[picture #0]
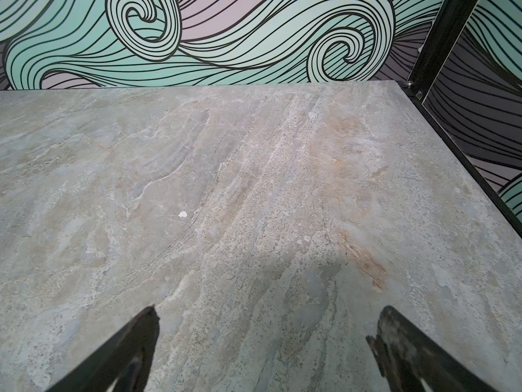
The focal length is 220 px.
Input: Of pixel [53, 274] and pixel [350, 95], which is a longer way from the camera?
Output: Pixel [350, 95] is more distant.
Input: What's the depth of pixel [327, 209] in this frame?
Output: Roughly 21.9cm.
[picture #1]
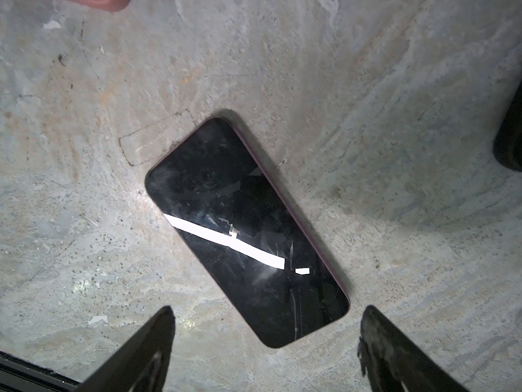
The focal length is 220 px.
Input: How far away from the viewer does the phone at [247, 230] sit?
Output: 14.3cm.
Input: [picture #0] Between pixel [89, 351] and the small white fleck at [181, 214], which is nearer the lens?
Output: Pixel [89, 351] is closest.
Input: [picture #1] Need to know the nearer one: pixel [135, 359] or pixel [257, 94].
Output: Pretty sure it's pixel [135, 359].
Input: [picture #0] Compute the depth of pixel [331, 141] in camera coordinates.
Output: Depth: 28.1cm.
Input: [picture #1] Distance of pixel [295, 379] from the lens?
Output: Roughly 18.3cm from the viewpoint.
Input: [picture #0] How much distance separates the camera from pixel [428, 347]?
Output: 10.1cm.
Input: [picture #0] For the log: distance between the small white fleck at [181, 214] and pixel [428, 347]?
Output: About 20.3cm.
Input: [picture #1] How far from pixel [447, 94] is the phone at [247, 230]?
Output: About 13.1cm, straight-line.
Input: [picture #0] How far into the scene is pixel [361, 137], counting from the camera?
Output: I'd estimate 28.4cm.
